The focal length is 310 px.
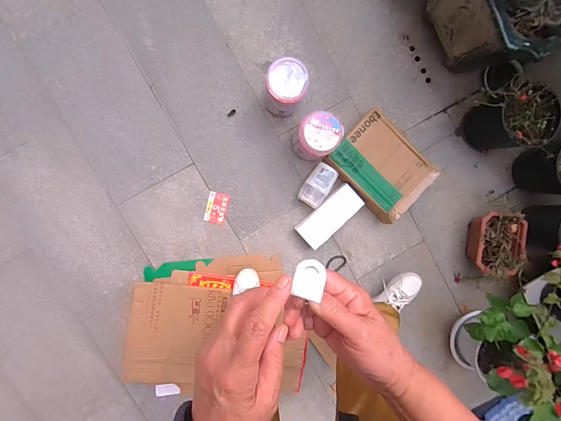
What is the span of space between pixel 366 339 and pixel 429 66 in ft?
3.901

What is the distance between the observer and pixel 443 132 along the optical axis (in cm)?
116.2

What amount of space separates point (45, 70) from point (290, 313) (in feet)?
3.815

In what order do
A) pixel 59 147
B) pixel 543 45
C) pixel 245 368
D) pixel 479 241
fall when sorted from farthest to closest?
pixel 479 241, pixel 59 147, pixel 543 45, pixel 245 368

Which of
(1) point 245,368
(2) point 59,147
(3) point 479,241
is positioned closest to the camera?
(1) point 245,368

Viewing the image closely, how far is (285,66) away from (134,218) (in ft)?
2.294

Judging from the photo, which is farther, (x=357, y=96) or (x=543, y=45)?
(x=357, y=96)

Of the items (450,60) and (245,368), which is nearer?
(245,368)

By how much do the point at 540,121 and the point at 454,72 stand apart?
1.088 feet

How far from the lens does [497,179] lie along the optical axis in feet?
3.833

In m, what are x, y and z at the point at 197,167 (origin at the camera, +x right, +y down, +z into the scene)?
(-0.286, -0.150, 1.062)

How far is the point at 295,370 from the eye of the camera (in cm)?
110.7

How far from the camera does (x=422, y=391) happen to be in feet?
0.867

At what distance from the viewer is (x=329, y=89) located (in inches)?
43.43

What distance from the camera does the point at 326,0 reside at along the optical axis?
108.7 centimetres

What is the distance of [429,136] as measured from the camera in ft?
3.783

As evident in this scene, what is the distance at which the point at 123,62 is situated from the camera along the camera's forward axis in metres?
1.001

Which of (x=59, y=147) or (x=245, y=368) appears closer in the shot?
(x=245, y=368)

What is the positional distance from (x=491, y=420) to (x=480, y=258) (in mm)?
716

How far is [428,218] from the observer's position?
116.8 centimetres

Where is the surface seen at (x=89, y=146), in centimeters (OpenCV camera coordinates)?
(-62.3, -20.9, 100.2)

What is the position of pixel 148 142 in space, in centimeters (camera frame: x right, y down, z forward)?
(-44.3, -22.6, 102.7)

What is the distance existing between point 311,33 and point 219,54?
1.102 feet
